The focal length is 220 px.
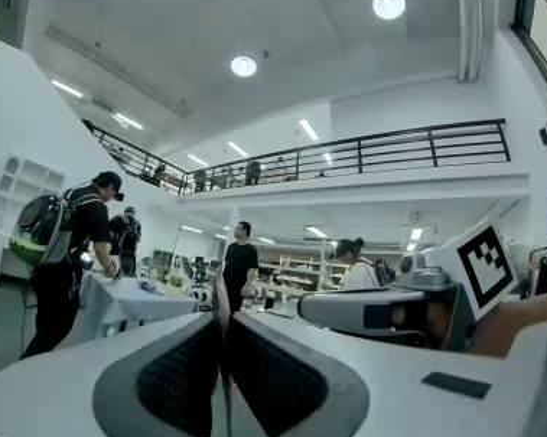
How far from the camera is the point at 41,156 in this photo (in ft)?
7.48

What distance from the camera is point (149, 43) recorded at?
4516 mm

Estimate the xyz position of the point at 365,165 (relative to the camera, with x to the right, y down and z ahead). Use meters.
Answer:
(1.988, -1.107, 4.587)

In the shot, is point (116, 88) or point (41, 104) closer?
point (41, 104)

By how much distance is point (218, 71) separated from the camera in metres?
5.75

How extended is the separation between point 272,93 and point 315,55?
5.630 feet

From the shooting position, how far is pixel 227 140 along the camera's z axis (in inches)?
353.56

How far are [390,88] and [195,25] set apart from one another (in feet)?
16.84

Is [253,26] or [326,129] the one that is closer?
[253,26]

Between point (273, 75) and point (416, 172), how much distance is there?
479.0 cm

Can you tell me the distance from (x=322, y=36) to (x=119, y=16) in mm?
5362

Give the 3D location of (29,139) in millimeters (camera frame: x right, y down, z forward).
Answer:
(-3931, -1320, 2066)

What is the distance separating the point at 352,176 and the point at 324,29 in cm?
378.2

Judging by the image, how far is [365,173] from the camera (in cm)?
408.0

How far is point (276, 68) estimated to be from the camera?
5.64 metres

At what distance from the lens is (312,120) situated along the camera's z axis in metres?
7.46

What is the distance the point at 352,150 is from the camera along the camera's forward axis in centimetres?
478.8

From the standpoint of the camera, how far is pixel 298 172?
17.700 feet

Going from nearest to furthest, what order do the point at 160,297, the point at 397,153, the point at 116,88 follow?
1. the point at 160,297
2. the point at 397,153
3. the point at 116,88

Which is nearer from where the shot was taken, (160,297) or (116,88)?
(160,297)

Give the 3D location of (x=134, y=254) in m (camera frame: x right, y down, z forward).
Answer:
(-2.418, 0.677, 3.339)

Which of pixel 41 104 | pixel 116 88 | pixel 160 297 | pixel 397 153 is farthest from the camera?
pixel 116 88

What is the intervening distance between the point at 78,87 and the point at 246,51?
21.726 ft
